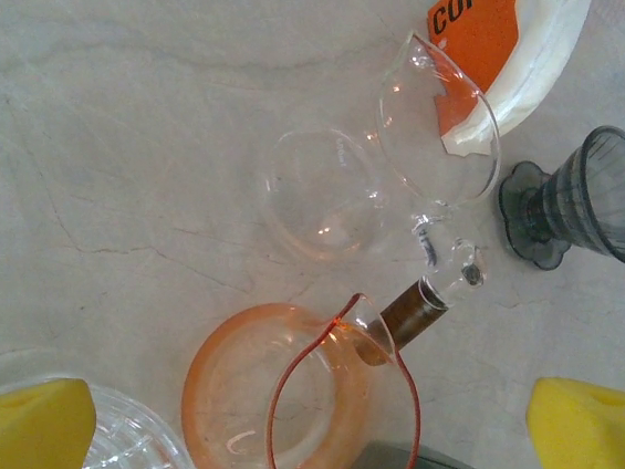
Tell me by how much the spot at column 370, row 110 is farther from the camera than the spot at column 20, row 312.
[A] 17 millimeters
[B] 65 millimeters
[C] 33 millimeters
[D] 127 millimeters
D

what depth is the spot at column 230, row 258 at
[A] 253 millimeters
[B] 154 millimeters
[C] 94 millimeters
A

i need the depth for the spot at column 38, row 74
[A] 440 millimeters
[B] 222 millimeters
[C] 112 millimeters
B

